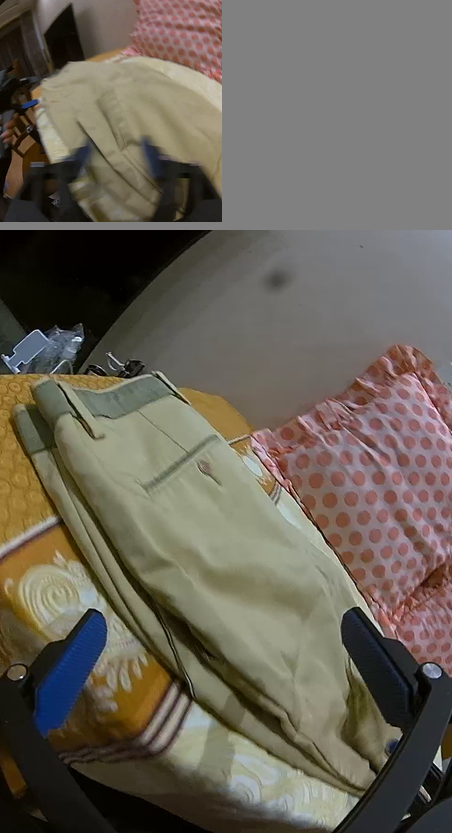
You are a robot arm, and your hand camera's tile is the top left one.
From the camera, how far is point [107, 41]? 72.5 centimetres.
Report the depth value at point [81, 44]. 90.8 centimetres.
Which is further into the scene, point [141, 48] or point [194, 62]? Point [141, 48].
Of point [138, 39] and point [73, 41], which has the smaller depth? Point [138, 39].
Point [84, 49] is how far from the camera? 95.2 centimetres.
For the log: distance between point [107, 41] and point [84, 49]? 34.4 centimetres.
